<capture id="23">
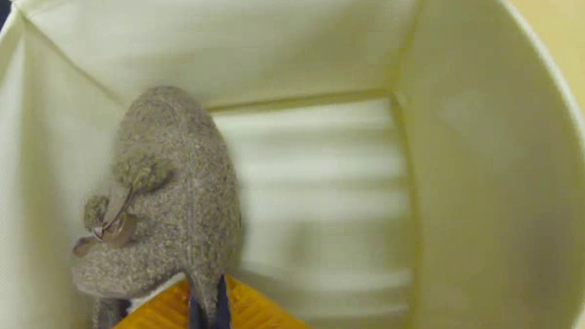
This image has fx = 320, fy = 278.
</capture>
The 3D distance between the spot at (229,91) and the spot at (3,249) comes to 6.3 inches.
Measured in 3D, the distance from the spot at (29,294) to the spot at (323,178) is 7.2 inches.
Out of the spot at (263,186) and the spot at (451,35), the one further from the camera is the spot at (263,186).
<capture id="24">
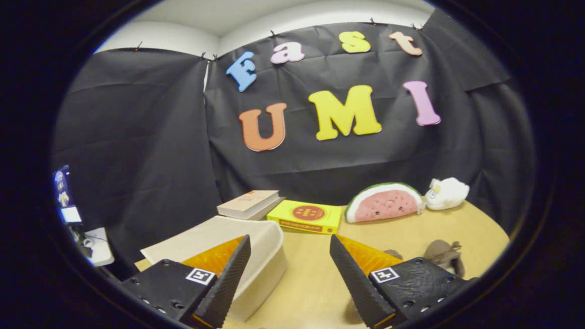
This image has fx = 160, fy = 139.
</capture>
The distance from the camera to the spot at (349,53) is 29.3 inches.
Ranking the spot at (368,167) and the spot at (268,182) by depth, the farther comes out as the spot at (268,182).
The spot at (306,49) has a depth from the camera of 32.6 inches.
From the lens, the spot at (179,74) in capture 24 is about 32.3 inches away.
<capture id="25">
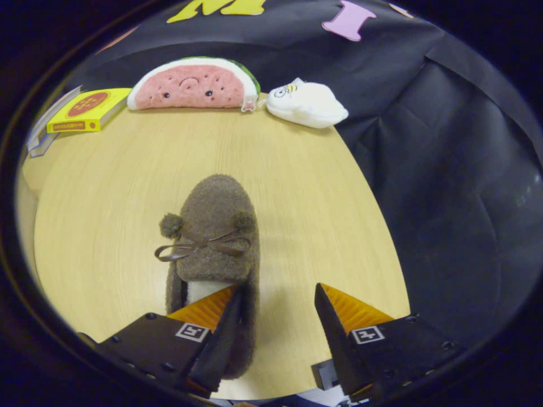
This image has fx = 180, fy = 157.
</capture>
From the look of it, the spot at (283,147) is 14.0 inches from the camera.
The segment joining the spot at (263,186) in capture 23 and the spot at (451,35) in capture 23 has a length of 5.9 inches.
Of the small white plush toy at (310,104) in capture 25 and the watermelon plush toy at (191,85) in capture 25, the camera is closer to the watermelon plush toy.
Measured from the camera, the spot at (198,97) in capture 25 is 11.7 inches away.
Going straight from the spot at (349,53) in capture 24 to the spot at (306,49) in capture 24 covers 11.7 inches.
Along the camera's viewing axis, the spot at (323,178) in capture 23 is 8.1 inches out.
